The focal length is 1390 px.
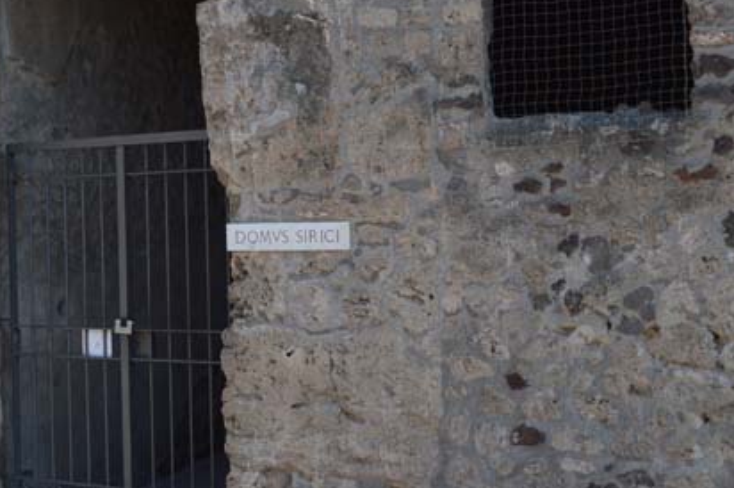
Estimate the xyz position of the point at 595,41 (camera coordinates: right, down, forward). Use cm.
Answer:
(76, -68, 484)

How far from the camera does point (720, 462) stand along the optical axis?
14.6ft

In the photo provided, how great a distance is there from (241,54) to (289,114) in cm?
30

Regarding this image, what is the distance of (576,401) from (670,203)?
0.69 metres

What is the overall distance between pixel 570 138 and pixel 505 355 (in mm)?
739

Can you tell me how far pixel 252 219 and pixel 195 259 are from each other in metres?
2.51

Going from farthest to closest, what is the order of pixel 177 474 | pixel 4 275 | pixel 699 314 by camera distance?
pixel 177 474 > pixel 4 275 > pixel 699 314

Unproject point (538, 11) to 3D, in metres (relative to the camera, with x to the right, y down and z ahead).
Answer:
(0.58, -0.80, 4.90)

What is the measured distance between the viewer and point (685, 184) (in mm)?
4491

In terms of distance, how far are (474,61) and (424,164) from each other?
0.38 meters

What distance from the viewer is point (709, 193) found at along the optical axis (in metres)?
4.47

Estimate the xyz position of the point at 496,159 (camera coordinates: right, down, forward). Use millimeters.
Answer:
(418, -280, 4709)

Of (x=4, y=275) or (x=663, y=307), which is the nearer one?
(x=663, y=307)

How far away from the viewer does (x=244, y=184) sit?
511 centimetres

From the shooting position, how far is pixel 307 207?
5.00 metres

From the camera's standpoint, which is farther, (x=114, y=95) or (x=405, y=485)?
(x=114, y=95)

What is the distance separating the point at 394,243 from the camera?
191 inches

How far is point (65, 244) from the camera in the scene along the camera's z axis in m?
5.99

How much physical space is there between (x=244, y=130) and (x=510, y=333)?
1.22 m

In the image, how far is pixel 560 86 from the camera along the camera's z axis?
487 cm

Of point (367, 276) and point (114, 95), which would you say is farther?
point (114, 95)

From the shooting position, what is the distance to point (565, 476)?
463 centimetres

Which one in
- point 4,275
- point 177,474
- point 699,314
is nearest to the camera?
point 699,314
